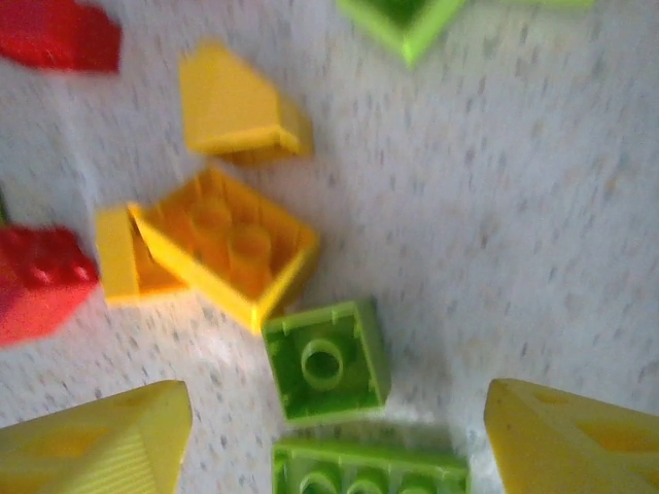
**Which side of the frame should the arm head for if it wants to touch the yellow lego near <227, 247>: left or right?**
left

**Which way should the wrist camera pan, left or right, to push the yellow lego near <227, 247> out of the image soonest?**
right

